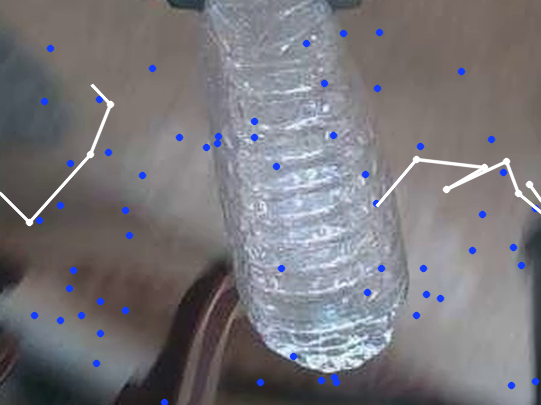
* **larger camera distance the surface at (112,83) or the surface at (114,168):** surface at (114,168)
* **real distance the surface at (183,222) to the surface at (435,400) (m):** 0.65
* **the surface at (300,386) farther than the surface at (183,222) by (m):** 0.58
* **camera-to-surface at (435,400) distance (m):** 1.33
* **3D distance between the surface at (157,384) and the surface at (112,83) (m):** 0.44
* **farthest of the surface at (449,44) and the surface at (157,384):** surface at (157,384)
